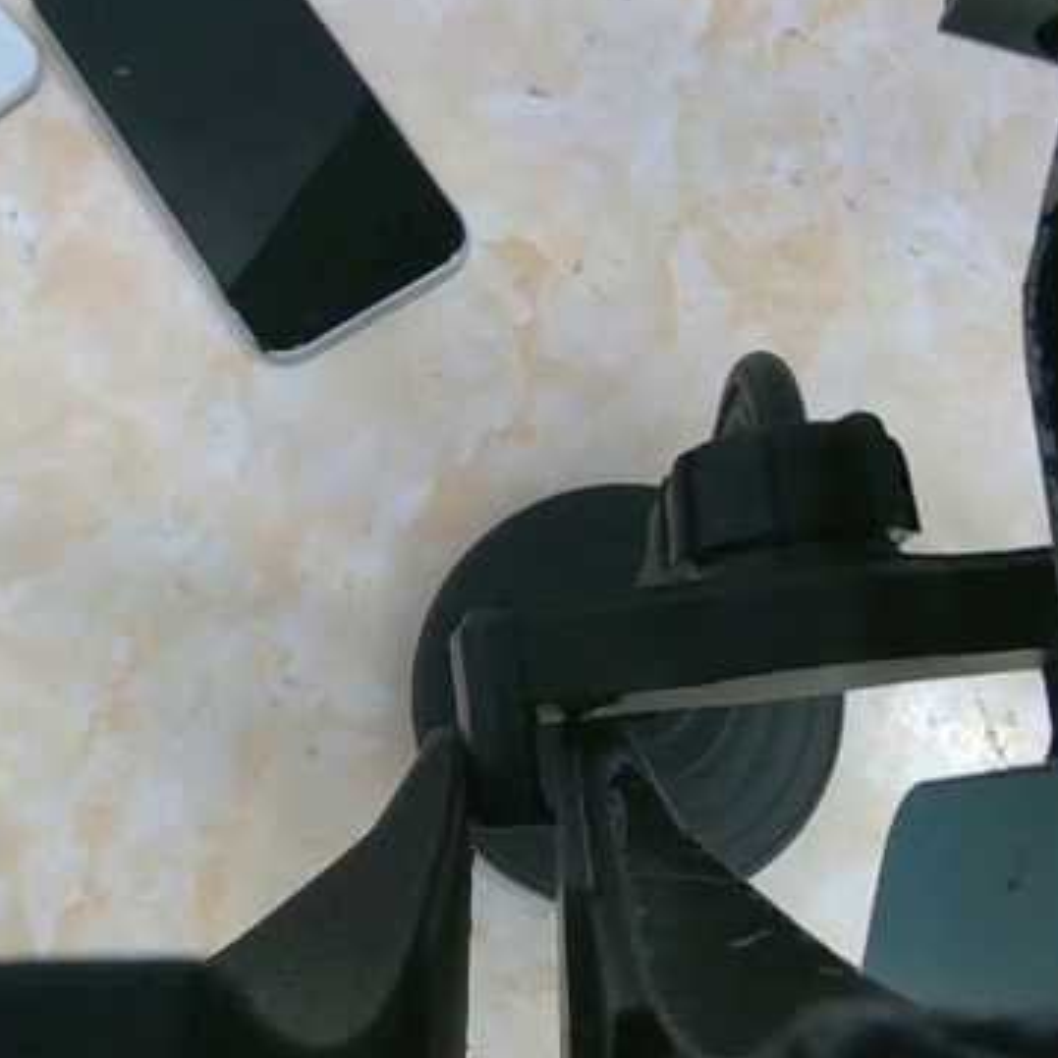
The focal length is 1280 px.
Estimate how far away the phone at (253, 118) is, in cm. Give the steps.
Actual size ≈ 7.0 cm
Edge pixels: (150, 190), (344, 56)
Size in the image = √((344 − 150)² + (190 − 56)²) = 236 px
Distance from the camera = focal length × actual size / size in the image = 1280 × 7.0 / 236 = 38.0 cm
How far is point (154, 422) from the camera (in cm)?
35.5
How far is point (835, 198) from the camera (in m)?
0.383
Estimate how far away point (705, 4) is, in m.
0.399
